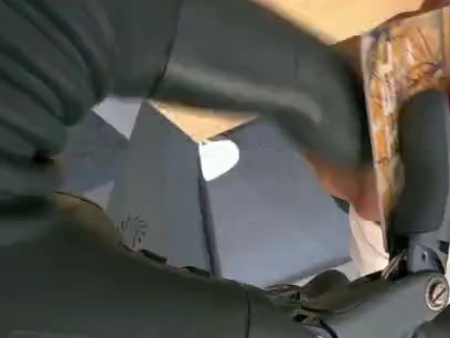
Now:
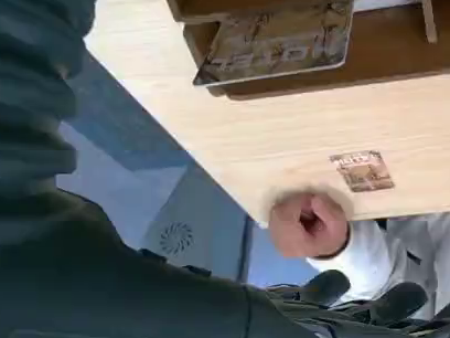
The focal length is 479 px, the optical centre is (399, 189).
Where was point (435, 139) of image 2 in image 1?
out of view
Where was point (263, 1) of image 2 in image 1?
out of view
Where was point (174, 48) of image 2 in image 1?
out of view
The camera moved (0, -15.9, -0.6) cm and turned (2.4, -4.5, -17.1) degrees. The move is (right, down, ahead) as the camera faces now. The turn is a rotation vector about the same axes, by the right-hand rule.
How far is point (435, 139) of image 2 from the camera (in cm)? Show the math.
Match in image 1: out of view, so can't triangulate
Depth by eye ~ 49.4 cm
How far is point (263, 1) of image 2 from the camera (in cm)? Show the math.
Match in image 1: out of view, so can't triangulate
Depth by eye ~ 18.7 cm
